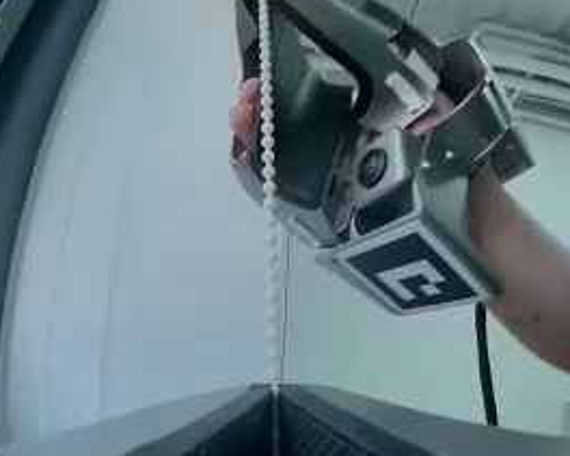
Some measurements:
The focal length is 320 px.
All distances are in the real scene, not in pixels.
Q1. I'd like to know the distance between the spot at (x=355, y=180) and the spot at (x=85, y=357). Tell me briefly.
A1. 22.3cm

Q2. I'd like to know the distance between the spot at (x=404, y=180) and the spot at (x=553, y=193). Tell me briefly.
A2. 246.2cm

Q3. I'd like to know the distance between the spot at (x=199, y=314) and the spot at (x=188, y=27). Tell me briefly.
A3. 26.6cm

